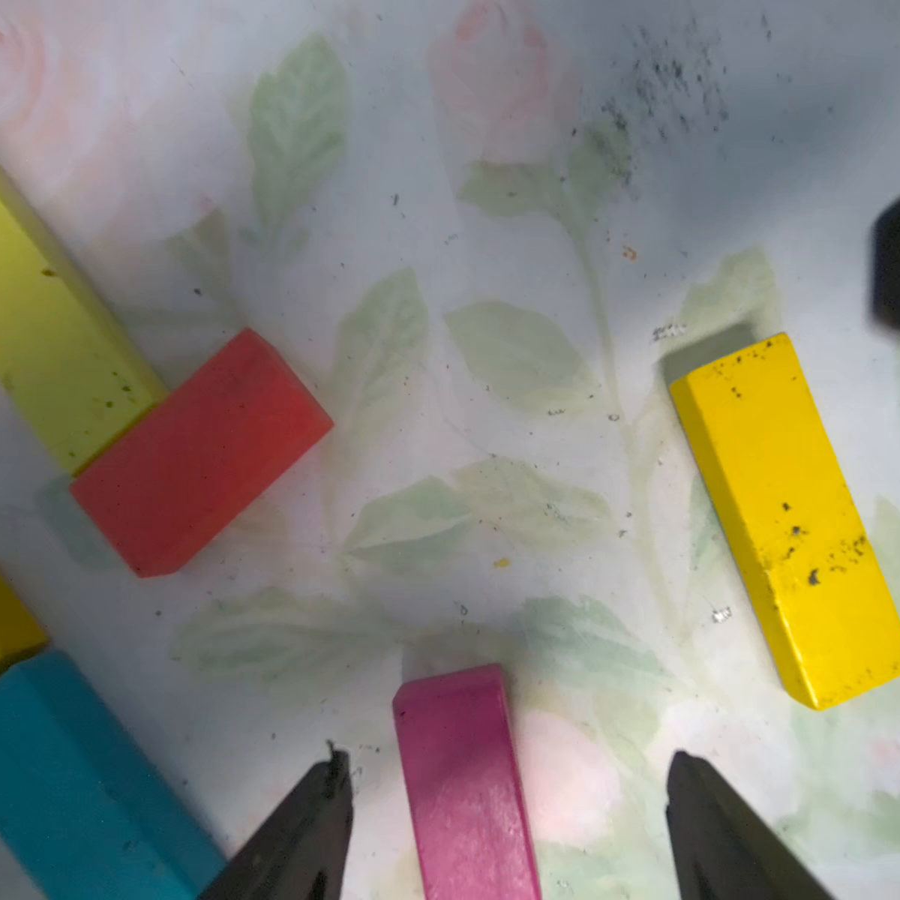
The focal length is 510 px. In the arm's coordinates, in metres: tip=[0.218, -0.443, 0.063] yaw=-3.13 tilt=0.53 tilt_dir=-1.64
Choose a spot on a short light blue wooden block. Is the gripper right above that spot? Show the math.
Short light blue wooden block: at (67, 789)
Where the gripper would land: (505, 703)
Offset right in the picture ≈ -0.108 m
Offset up in the picture ≈ -0.020 m
Picture right, in the arm's axes = (cos(yaw), sin(yaw)) = (cos(-3.13), sin(-3.13)) = (-1.000, -0.012)
Picture up, in the arm's axes = (-sin(yaw), cos(yaw)) = (0.012, -1.000)
Move = offset right × picture right + offset up × picture up = -0.108 × (-1.000, -0.012) + (-0.020) × (0.012, -1.000) = (0.108, 0.021) m
Target = tip + move = (0.218, -0.443) + (0.108, 0.021) = (0.326, -0.422) m
Length of the move = √(0.108² + 0.021²) = 0.110 m
Lined up (within 0.02 m)? 0.110 ≥ 0.02, so no
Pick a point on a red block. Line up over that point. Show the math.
Red block: at (161, 492)
Where the gripper would land: (505, 703)
Offset right in the picture ≈ -0.083 m
Offset up in the picture ≈ 0.049 m
Picture right, in the arm's axes = (cos(yaw), sin(yaw)) = (cos(-3.13), sin(-3.13)) = (-1.000, -0.012)
Picture up, in the arm's axes = (-sin(yaw), cos(yaw)) = (0.012, -1.000)
Move = offset right × picture right + offset up × picture up = -0.083 × (-1.000, -0.012) + 0.049 × (0.012, -1.000) = (0.084, -0.048) m
Target = tip + move = (0.218, -0.443) + (0.084, -0.048) = (0.302, -0.491) m
Length of the move = √(0.084² + (-0.048)²) = 0.097 m
Already lined up (within 0.02 m)? 0.097 ≥ 0.02, so no
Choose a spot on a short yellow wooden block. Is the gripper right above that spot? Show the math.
Short yellow wooden block: at (776, 485)
Where the gripper would land: (505, 703)
Offset right in the picture ≈ 0.069 m
Offset up in the picture ≈ 0.050 m
Picture right, in the arm's axes = (cos(yaw), sin(yaw)) = (cos(-3.13), sin(-3.13)) = (-1.000, -0.012)
Picture up, in the arm's axes = (-sin(yaw), cos(yaw)) = (0.012, -1.000)
Move = offset right × picture right + offset up × picture up = 0.069 × (-1.000, -0.012) + 0.050 × (0.012, -1.000) = (-0.068, -0.051) m
Target = tip + move = (0.218, -0.443) + (-0.068, -0.051) = (0.150, -0.494) m
Length of the move = √((-0.068)² + (-0.051)²) = 0.085 m
Lined up (within 0.02 m)? 0.085 ≥ 0.02, so no
